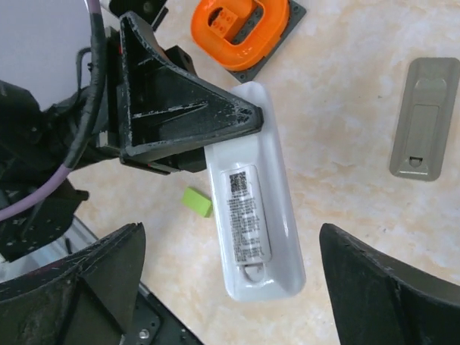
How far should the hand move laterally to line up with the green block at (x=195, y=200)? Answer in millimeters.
left 59 mm
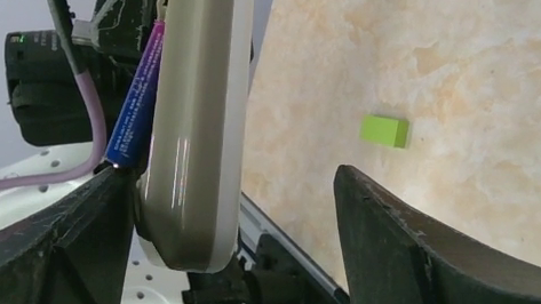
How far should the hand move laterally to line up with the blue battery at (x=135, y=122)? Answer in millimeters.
left 26 mm
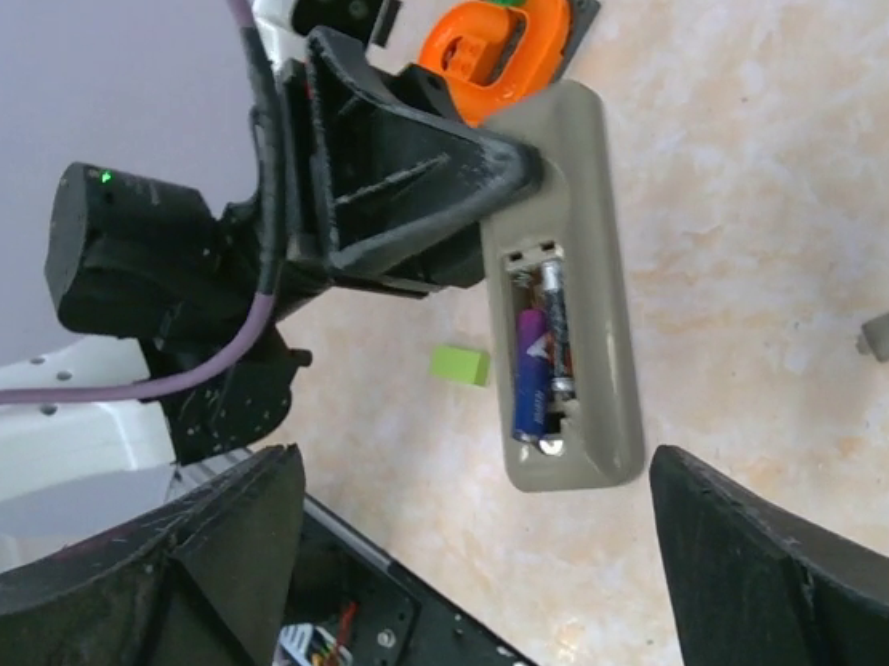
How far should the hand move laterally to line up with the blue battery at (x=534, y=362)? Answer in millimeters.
right 18 mm
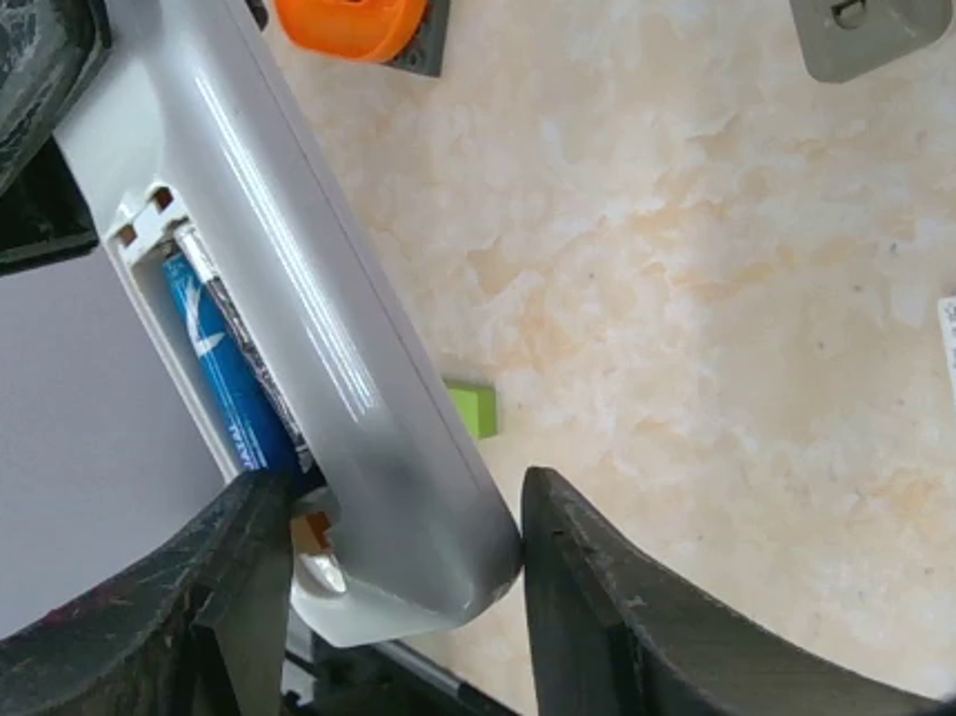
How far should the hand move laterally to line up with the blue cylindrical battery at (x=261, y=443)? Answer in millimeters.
left 21 mm
